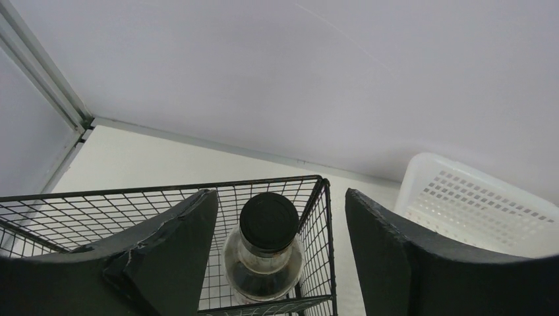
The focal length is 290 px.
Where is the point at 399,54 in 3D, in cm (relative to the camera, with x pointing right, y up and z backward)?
(12.9, 11.8, -31.4)

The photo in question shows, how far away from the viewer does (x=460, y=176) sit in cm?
41.6

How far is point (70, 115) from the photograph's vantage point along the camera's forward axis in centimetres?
50.2

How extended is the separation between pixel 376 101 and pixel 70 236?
47.1cm

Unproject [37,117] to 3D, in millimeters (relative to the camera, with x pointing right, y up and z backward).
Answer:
(-397, 71, -456)

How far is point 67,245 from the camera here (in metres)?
0.403

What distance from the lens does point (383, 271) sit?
0.305 ft

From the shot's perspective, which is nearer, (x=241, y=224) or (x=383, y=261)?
(x=383, y=261)

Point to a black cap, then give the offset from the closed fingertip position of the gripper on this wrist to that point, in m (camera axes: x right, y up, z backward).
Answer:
(268, 222), offset (-0.006, -0.014, -0.001)

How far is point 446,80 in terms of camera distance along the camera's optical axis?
33.0 centimetres

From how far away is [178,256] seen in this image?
9.6 cm

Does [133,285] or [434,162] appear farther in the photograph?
[434,162]

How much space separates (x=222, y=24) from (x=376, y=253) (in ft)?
1.013

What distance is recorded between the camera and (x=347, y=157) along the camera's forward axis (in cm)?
49.3

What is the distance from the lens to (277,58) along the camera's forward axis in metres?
0.348

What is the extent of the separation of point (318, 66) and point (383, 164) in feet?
0.752

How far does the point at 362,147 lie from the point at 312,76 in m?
0.161

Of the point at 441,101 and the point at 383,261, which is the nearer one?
the point at 383,261
